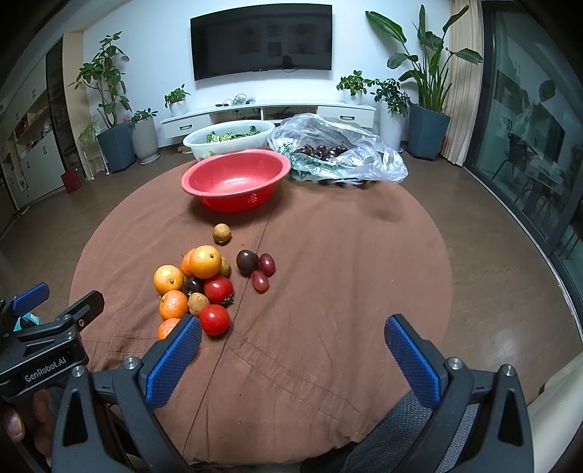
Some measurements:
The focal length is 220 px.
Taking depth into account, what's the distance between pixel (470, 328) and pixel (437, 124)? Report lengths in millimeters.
1820 mm
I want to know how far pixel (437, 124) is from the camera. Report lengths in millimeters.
1484 mm
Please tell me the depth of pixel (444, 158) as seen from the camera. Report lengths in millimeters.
1973 mm
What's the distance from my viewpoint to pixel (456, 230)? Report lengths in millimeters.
1072 mm
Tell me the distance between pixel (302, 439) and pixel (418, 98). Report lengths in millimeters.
2451 mm
